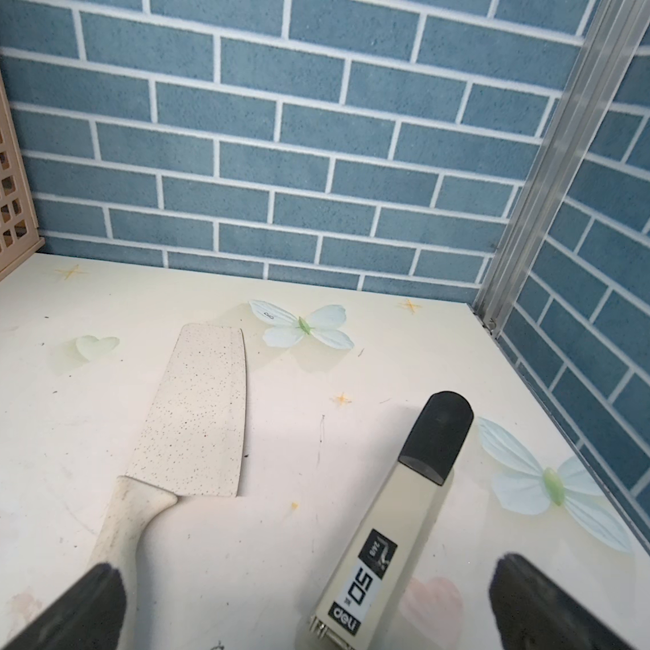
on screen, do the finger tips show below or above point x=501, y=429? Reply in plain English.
The finger tips appear below point x=501, y=429 in the 2D image.
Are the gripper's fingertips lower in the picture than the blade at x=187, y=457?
Yes.
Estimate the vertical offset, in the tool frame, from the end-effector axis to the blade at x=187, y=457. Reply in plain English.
The gripper should go 8.2 cm down.
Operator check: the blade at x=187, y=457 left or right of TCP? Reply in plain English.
Confirmed: left.
